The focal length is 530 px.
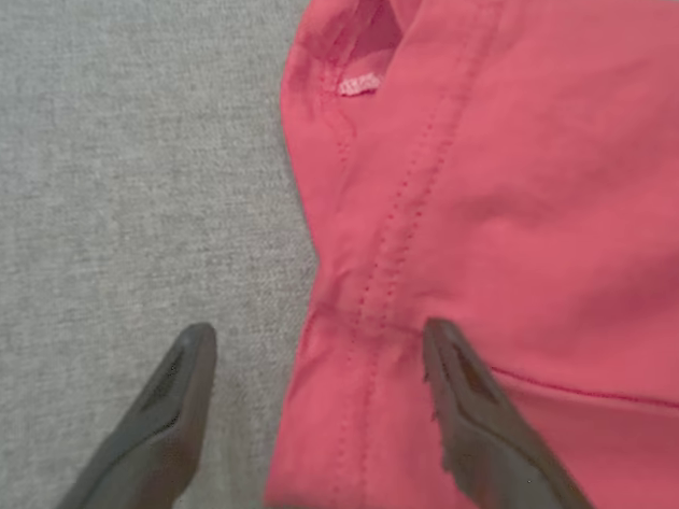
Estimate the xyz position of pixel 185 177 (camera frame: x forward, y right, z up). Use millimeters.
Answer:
(127, -37, 19)

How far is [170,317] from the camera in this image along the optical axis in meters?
0.111

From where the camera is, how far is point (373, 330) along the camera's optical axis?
10.4 cm

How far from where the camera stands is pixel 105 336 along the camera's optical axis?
4.19 inches

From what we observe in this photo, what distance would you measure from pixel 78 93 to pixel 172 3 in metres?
0.042

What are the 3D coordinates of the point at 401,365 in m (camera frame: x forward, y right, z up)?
(0.104, 0.012, -0.022)

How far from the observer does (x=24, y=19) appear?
144mm

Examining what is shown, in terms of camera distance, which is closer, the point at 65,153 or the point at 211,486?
the point at 211,486

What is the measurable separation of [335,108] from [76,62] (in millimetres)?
70

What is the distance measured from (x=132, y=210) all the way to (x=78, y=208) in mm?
12

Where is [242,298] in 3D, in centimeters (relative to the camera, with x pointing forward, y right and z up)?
(11.5, -2.1, -1.0)

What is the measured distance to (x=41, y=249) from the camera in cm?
11.3

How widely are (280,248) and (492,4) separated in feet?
0.242

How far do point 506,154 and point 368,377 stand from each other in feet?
0.174

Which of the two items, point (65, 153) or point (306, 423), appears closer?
point (306, 423)

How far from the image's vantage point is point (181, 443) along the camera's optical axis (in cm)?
7.7

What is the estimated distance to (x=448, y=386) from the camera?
0.286 ft

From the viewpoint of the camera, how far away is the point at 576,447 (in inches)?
3.97

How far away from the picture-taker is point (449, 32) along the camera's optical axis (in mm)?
121

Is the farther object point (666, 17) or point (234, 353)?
point (666, 17)

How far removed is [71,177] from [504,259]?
0.099 m
